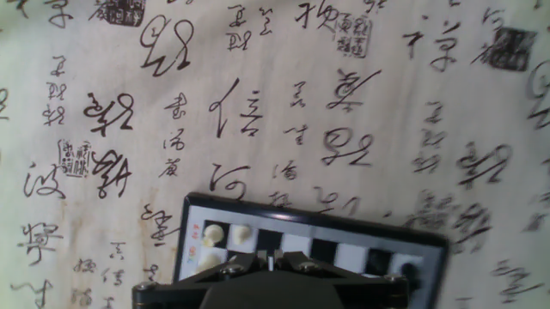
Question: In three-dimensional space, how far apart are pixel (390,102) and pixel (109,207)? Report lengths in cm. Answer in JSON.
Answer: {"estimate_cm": 25.2}

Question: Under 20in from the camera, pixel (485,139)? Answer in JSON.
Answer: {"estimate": true}

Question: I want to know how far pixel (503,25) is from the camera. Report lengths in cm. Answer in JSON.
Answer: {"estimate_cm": 29.5}

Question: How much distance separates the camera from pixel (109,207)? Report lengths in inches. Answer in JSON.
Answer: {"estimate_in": 13.2}

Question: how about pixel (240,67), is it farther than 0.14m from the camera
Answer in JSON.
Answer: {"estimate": true}

